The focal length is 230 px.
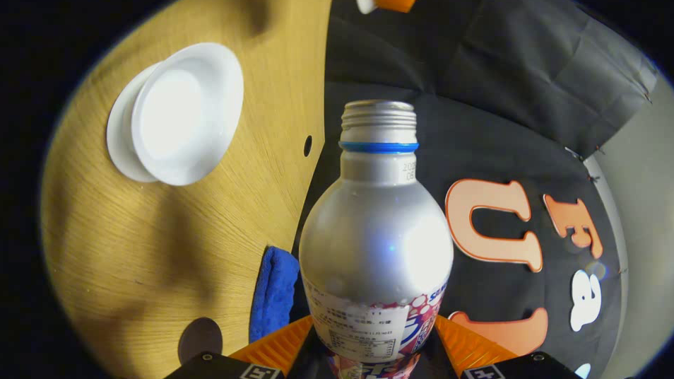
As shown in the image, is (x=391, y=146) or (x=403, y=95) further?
(x=403, y=95)

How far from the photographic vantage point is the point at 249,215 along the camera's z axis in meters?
0.30

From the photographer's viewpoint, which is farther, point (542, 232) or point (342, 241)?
point (542, 232)

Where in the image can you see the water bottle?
(375,239)

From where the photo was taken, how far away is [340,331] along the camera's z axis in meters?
0.08

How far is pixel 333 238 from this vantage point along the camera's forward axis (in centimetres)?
7.5

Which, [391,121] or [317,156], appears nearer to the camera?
[391,121]

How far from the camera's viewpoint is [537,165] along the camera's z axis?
570 mm

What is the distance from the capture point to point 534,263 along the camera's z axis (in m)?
0.38

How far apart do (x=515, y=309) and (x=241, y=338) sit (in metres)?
0.55

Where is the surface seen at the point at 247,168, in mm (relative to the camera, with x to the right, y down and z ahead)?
(-117, -33, 280)

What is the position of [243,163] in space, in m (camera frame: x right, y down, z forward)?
(-0.118, -0.039, 0.267)

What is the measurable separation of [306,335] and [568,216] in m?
0.89

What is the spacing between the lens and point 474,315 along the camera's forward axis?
332mm

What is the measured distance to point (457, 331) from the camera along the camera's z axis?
89 mm

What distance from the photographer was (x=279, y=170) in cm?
38.6

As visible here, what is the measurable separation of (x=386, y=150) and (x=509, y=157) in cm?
73.1

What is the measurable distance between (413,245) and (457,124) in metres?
0.69
